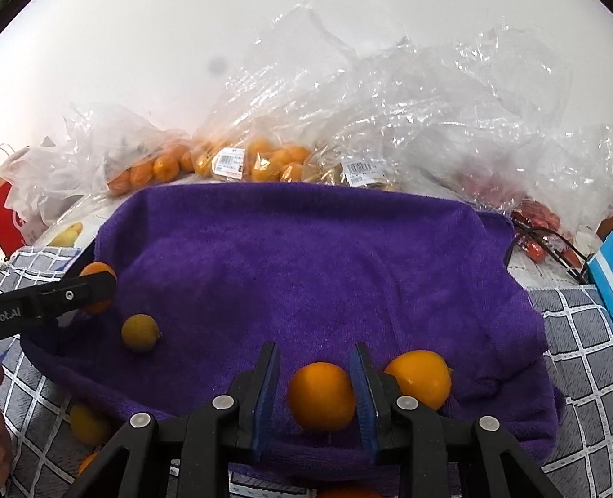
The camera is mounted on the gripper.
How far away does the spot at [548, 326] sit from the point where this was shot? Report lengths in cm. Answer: Looks like 15 cm.
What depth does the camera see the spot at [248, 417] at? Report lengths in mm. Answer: I'd say 67 mm.
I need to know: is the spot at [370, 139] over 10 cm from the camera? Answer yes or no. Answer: yes
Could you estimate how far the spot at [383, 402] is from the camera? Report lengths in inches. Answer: I'd estimate 3 in.
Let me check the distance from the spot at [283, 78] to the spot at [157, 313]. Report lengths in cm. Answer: About 28 cm, straight-line.
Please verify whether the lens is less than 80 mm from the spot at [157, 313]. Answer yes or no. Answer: no
